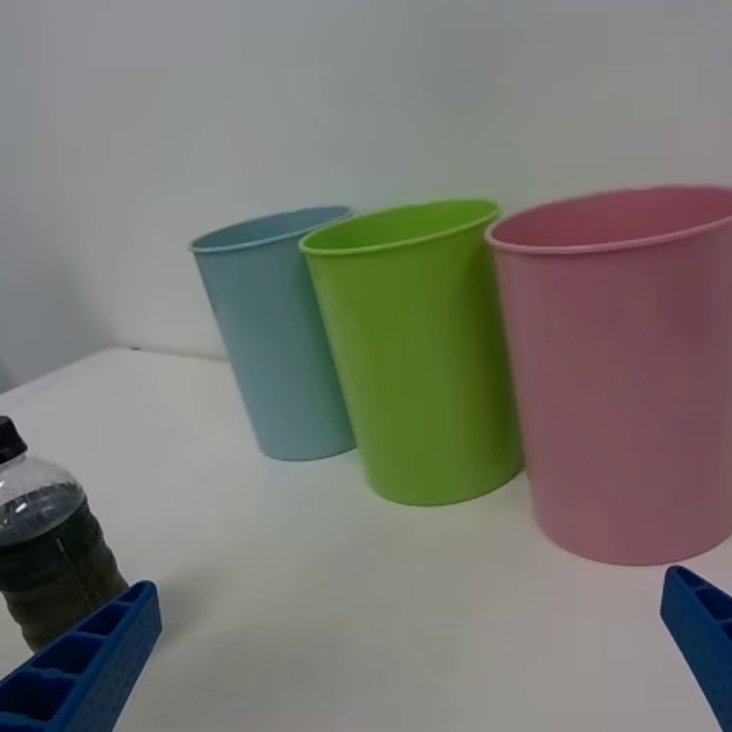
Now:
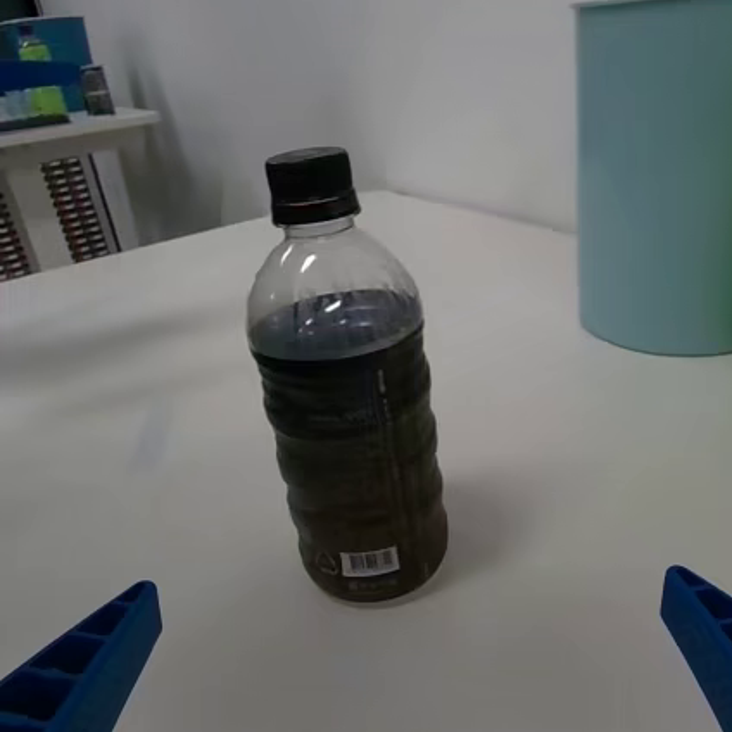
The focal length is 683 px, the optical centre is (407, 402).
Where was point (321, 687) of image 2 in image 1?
out of view
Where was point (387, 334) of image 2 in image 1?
[61, 513]
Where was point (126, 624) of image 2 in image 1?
on the gripper
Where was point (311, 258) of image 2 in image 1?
[2, 482]
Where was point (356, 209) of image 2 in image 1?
[24, 448]
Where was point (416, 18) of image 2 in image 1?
[109, 212]
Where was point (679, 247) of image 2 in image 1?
[292, 391]
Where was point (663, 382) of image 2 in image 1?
[304, 482]
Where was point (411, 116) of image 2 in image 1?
[123, 286]
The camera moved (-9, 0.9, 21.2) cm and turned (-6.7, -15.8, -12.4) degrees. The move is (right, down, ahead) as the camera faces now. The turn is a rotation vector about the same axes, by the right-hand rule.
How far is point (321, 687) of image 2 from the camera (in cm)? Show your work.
In image 1: out of view, so can't triangulate
Depth by eye ≈ 25.9 cm
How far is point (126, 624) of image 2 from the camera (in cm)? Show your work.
In image 1: it moves with the camera, so can't triangulate
Depth by eye ≈ 12.4 cm
